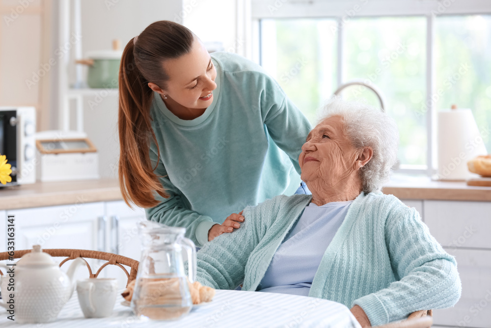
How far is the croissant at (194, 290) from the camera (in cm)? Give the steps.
Edges: (124, 290), (214, 293)
Physical size ≈ 14.7 cm
Apparent size = sqrt((214 - 124)^2 + (293 - 290)^2) = 90 px
Focal length ≈ 540 px
Distance from the camera = focal length * physical size / apparent size = 540 * 14.7 / 90 = 88.2 cm
